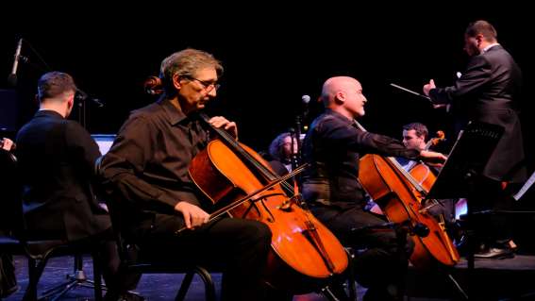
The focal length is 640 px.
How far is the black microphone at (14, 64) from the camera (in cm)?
477.0
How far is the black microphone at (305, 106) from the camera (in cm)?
500.4
